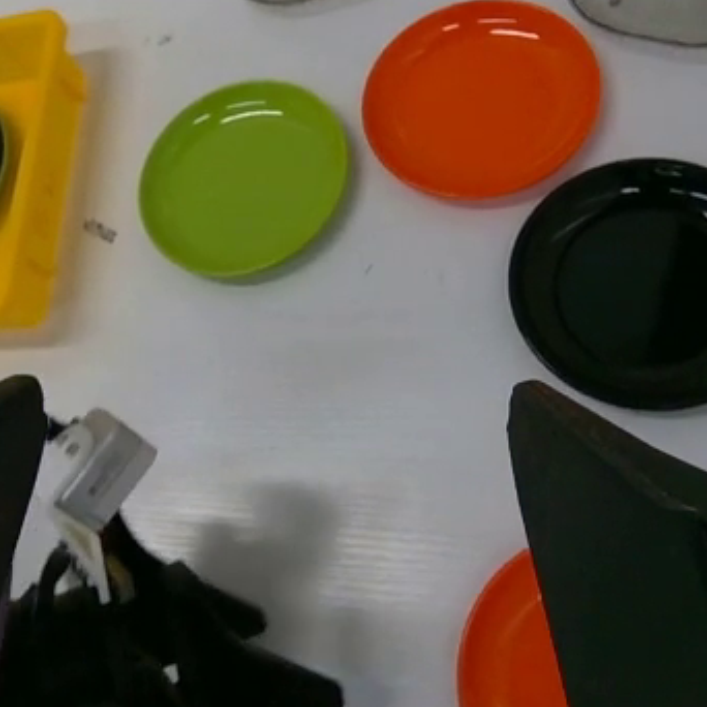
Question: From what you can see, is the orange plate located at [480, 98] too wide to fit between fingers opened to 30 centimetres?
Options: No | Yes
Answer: No

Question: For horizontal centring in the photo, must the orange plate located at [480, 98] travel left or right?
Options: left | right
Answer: left

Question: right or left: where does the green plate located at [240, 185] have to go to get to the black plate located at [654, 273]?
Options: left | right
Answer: right

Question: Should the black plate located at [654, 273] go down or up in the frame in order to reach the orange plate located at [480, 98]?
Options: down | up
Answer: up

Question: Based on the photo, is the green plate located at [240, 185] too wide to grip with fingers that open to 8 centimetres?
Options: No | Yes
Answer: Yes

